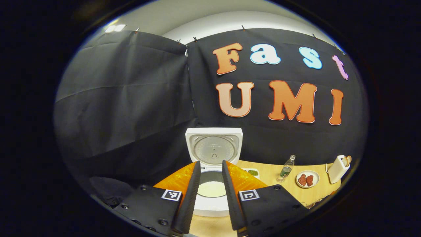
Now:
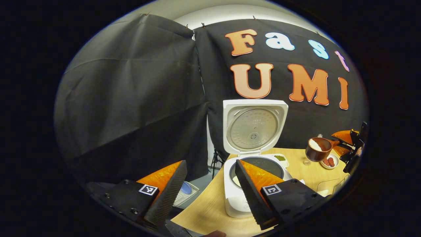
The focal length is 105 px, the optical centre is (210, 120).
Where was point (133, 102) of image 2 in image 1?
[130, 121]
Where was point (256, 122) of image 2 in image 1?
[213, 146]
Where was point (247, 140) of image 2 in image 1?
[210, 157]
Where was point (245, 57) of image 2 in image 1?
[229, 75]
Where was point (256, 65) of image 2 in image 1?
[238, 85]
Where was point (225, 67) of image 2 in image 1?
[212, 85]
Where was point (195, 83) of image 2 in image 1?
[185, 101]
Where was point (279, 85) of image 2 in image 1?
[259, 104]
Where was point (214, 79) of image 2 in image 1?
[202, 97]
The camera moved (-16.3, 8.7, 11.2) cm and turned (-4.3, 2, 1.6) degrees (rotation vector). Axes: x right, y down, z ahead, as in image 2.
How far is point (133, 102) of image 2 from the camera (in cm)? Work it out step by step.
Same point in image 1: (130, 121)
Lens distortion: too large to triangulate
Depth ~ 40.8 cm
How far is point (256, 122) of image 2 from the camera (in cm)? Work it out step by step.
Same point in image 1: (213, 146)
Lens distortion: too large to triangulate
Depth ~ 35.1 cm
